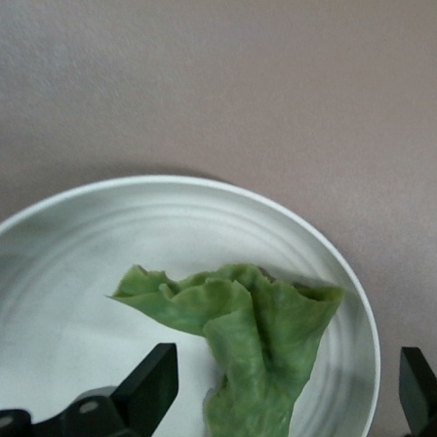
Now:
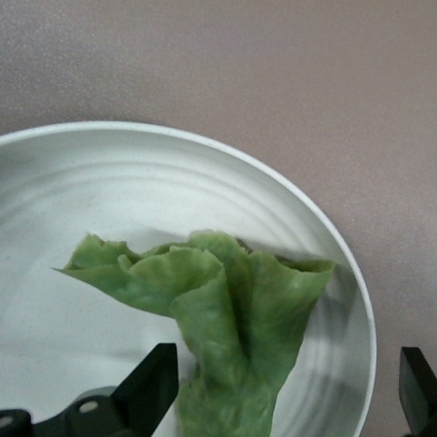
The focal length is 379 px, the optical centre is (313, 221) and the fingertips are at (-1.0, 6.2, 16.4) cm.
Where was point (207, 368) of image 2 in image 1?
[235, 381]
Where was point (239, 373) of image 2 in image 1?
[263, 386]
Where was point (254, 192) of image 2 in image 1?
[275, 229]
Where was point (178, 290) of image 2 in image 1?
[210, 314]
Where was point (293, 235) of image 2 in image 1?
[308, 264]
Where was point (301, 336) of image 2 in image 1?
[315, 353]
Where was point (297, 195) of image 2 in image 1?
[312, 234]
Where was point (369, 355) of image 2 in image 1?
[374, 358]
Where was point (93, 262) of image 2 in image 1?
[137, 290]
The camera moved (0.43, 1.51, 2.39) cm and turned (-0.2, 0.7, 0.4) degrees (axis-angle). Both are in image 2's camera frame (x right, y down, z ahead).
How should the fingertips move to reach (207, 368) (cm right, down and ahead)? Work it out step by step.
In image 1: (235, 381)
Lens distortion: small
With the camera's turn undone = (235, 381) rotated by (0.2, -0.7, -0.4) degrees = (231, 380)
Disparity in x = 231 - 207 = 24 px
Pixels from centre = 231 - 313 = -82 px
Depth = (focal length * move right - pixels from centre * move ahead) / disparity = (379 * 0.43 - (-82) * 2.39) / 24 = (162.97 - (-195.98)) / 24 = 358.95 / 24 = 15.0 cm
Right of the camera = (x - centre x) * depth / focal length = (207 - 313) * 15.0 / 379 = -4.2 cm
Down from the camera = (y - centre y) * depth / focal length = (368 - 221) * 15.0 / 379 = 5.8 cm
Offset = (right, down, depth) - fingertips = (-4.2, 5.8, 15.0) - (-1.0, 6.2, 16.4) = (-3.2, -0.4, -1.4) cm
Between the fingers? maybe
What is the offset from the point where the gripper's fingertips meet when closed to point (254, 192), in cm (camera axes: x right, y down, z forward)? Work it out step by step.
In image 1: (275, 229)
Lens distortion: small
With the camera's turn undone = (275, 229) rotated by (0.2, -0.7, -0.4) degrees = (270, 228)
Disparity in y = 228 - 192 = 36 px
Pixels from centre = 228 - 221 = 7 px
Depth = (focal length * move down - pixels from centre * move ahead) / disparity = (379 * 1.51 - 7 * 2.39) / 36 = (572.29 - 16.73) / 36 = 555.56 / 36 = 15.4 cm
Right of the camera = (x - centre x) * depth / focal length = (254 - 313) * 15.4 / 379 = -2.4 cm
Down from the camera = (y - centre y) * depth / focal length = (192 - 221) * 15.4 / 379 = -1.2 cm
Offset = (right, down, depth) - fingertips = (-2.4, -1.2, 15.4) - (-1.0, 6.2, 16.4) = (-1.4, -7.4, -1.0) cm
Between the fingers? no
